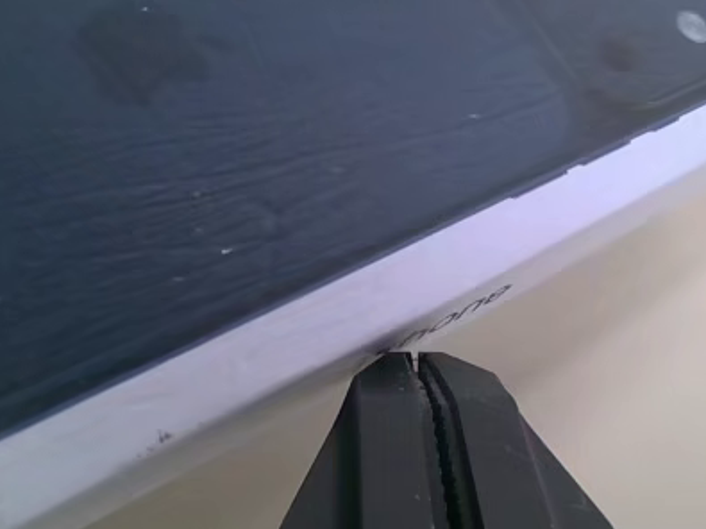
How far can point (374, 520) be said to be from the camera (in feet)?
0.202

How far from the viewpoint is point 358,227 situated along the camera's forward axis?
0.090m

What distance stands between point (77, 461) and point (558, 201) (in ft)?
0.233

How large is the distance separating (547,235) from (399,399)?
0.109 ft

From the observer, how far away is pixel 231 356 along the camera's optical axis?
78 millimetres

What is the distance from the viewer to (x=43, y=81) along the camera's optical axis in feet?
0.287

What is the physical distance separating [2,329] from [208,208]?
27 millimetres

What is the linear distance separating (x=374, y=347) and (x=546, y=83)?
5.1 cm

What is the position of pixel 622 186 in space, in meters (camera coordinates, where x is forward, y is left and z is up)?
(0.105, -0.040, 0.011)

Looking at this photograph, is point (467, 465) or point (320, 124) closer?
point (467, 465)

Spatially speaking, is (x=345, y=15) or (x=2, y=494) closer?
(x=2, y=494)

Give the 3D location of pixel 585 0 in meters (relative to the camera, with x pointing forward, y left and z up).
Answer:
(0.120, -0.038, 0.043)

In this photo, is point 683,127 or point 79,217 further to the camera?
point 683,127

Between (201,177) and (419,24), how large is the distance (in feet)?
0.141

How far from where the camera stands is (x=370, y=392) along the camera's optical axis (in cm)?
8.3

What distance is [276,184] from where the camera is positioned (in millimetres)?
90

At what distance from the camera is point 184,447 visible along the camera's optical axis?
0.249 feet

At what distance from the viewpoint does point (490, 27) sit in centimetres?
11.1

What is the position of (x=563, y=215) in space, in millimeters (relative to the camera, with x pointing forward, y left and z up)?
(100, -30, 7)

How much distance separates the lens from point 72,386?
0.073m

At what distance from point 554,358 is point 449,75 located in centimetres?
6.4
